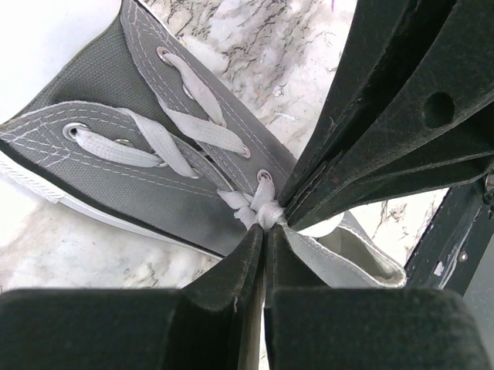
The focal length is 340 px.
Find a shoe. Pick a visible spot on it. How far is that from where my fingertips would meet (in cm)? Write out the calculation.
Where the fingertips would meet: pixel (267, 231), depth ≈ 14.9 cm
Shoe: pixel (95, 111), depth ≈ 12.1 cm
Ahead = object depth − fingertip depth = 12.1 − 14.9 = -2.8 cm
Right of the fingertips ≈ -6.1 cm
Down from the fingertips ≈ -4.7 cm
Distance = √(ahead² + right² + down²) = √((-2.8)² + (-6.1)² + (-4.7)²) = 8.2 cm
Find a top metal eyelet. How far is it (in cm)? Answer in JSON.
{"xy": [69, 130], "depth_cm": 12.1}
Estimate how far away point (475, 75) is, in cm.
6.7
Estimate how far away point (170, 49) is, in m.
0.139
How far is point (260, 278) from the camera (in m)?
0.085
